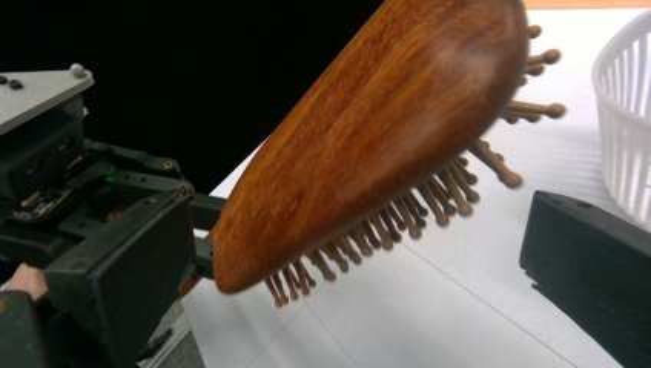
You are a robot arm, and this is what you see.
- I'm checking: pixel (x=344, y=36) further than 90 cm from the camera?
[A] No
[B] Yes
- [B] Yes
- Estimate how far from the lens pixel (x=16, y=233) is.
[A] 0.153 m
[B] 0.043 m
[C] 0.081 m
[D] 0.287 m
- [A] 0.153 m
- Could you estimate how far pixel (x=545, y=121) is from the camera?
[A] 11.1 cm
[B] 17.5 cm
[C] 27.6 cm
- [C] 27.6 cm
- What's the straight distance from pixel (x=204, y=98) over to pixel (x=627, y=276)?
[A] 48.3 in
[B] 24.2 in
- [A] 48.3 in
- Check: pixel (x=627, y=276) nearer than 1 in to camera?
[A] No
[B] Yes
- [A] No
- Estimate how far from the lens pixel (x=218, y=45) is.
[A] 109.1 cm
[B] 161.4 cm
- [A] 109.1 cm
